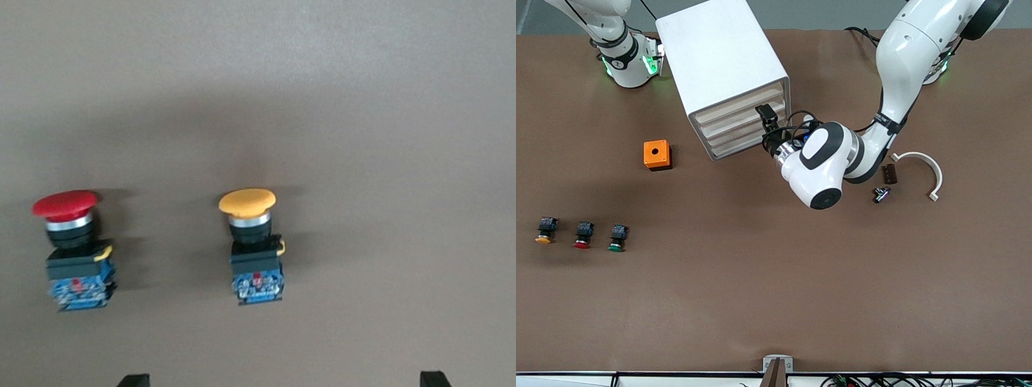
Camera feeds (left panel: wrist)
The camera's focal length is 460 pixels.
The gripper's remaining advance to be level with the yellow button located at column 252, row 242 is 160 mm.
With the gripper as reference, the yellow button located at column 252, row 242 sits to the left.
